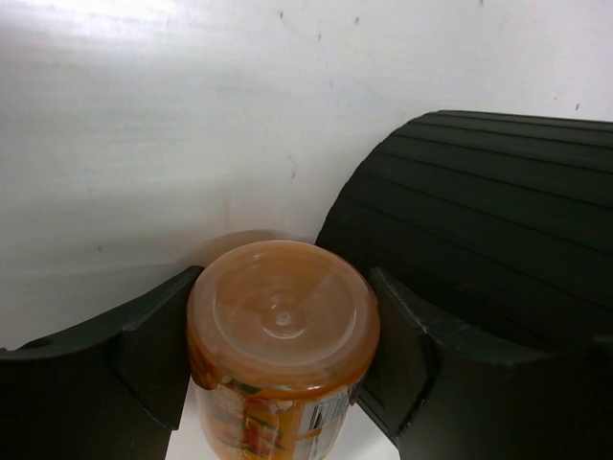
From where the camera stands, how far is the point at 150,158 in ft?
0.393

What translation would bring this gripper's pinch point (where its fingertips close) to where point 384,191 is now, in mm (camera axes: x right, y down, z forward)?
(43, -35, 15)

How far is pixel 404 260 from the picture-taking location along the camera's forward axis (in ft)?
0.474

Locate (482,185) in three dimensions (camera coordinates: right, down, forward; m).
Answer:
(0.067, -0.018, 0.138)

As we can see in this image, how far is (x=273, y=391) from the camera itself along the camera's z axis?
0.096 meters

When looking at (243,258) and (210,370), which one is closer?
(210,370)

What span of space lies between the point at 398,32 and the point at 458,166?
0.066 meters

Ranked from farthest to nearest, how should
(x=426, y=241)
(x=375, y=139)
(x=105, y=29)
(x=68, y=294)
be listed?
1. (x=375, y=139)
2. (x=426, y=241)
3. (x=68, y=294)
4. (x=105, y=29)

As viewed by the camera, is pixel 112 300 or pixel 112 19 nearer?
pixel 112 19

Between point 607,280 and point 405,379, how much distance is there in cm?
6.3

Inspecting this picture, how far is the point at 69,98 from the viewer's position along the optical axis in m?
0.100

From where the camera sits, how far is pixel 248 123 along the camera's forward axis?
13.6 cm

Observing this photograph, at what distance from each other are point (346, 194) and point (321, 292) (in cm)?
6.8

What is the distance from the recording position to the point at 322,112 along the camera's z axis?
6.09 inches

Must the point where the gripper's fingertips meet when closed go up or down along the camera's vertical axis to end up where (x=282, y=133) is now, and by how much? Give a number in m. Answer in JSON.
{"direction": "up", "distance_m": 0.056}

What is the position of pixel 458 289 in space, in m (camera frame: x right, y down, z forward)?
(0.053, 0.019, 0.125)

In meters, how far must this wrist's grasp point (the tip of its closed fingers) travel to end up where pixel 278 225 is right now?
0.025

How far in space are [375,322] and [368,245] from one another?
4.9 cm

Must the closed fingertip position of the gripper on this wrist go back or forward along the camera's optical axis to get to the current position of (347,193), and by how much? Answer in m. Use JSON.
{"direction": "forward", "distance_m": 0.027}

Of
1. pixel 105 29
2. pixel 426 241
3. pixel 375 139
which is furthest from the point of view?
pixel 375 139

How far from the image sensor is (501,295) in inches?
4.55

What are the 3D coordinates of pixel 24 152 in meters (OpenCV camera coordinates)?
(-0.073, -0.022, 0.099)

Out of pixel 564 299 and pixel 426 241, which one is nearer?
pixel 564 299

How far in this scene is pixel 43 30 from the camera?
0.301 ft

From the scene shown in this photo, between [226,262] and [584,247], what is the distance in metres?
0.109

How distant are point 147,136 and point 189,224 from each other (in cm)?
3.5

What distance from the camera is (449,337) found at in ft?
0.258
